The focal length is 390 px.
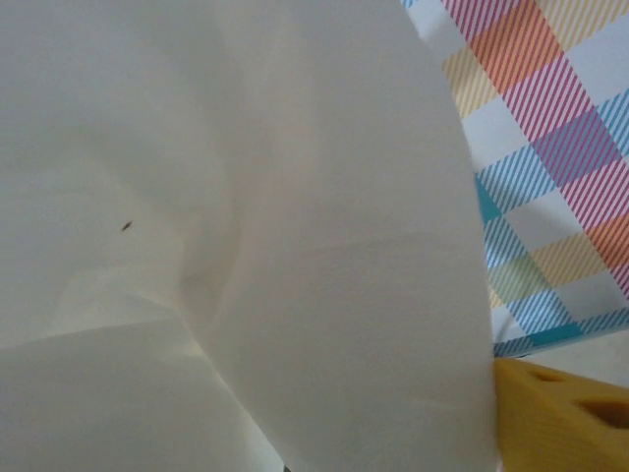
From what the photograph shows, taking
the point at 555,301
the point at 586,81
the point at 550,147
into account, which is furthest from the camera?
the point at 555,301

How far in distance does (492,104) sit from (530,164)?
0.112 m

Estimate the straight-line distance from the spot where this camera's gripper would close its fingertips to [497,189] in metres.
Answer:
0.616

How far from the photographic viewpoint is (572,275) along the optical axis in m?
0.659

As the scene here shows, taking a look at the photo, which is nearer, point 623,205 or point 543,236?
point 623,205

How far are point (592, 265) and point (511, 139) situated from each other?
0.877 ft

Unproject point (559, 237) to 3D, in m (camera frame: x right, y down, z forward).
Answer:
(0.411, 0.000, 0.631)

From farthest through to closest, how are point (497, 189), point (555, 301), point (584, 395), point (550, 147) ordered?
point (555, 301) → point (497, 189) → point (550, 147) → point (584, 395)

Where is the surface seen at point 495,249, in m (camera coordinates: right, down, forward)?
(0.327, 0.021, 0.675)

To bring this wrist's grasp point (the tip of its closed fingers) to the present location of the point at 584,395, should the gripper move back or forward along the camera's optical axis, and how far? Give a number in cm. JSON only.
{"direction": "back", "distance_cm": 2.1}

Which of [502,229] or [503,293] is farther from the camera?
[503,293]

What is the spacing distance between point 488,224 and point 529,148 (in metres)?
0.139

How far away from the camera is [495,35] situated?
514 mm

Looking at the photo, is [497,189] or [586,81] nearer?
[586,81]

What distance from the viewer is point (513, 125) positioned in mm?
564

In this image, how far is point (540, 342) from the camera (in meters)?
0.752

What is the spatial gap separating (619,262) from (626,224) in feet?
0.230

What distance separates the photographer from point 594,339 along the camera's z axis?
64.0 cm

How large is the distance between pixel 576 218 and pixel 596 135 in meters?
0.134

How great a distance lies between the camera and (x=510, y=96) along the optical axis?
0.545 m

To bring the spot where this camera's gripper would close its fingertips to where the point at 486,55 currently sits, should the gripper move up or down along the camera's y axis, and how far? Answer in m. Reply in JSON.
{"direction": "up", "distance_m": 0.286}

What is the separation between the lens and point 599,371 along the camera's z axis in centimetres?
59.4

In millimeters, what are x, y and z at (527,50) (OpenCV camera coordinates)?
(291, -250, 512)

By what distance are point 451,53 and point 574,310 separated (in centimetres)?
50.3

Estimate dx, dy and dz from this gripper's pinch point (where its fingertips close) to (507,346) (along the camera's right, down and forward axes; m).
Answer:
(0.401, 0.187, 0.688)

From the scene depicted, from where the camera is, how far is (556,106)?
0.536 m

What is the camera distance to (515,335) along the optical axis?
0.761 m
